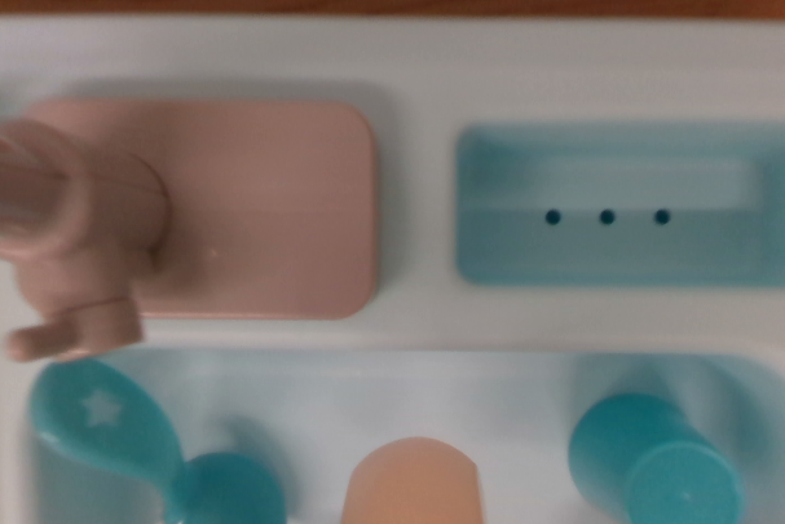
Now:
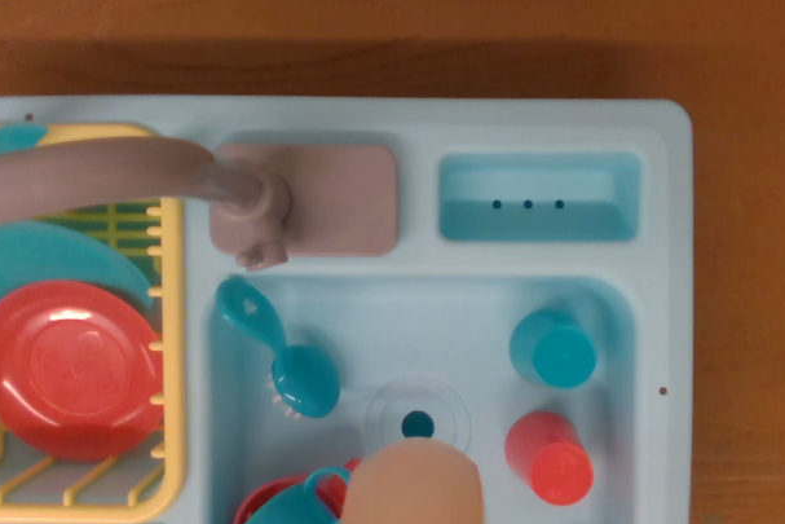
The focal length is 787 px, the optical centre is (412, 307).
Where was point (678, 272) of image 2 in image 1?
out of view
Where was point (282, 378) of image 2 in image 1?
[179, 522]
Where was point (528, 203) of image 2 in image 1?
[608, 215]
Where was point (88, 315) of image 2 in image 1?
out of view
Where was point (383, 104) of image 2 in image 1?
[352, 28]
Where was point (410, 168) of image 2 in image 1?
[402, 150]
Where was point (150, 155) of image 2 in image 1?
out of view
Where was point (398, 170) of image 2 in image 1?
[380, 153]
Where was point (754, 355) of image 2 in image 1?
out of view
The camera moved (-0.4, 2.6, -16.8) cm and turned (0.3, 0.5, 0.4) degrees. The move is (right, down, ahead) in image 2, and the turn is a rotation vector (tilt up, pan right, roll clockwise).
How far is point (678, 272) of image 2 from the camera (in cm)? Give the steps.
Same point in image 1: out of view, so can't triangulate
Estimated depth ≈ 36.4 cm
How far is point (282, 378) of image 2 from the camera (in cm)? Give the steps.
Same point in image 1: (179, 522)
Lens distortion: small
Corrected for the turn = (179, 522) rotated by (-0.3, -0.5, -0.4) degrees = (173, 529)
Parallax in y = 529 - 378 = 151 px
Pixels from centre = 529 - 307 = 222 px
Depth = (focal length * move down - pixels from centre * move ahead) / parallax = (787 * 2.6 - 222 * (-16.8)) / 151 = (2046.2 - (-3729.6)) / 151 = 5775.8 / 151 = 38.3 cm
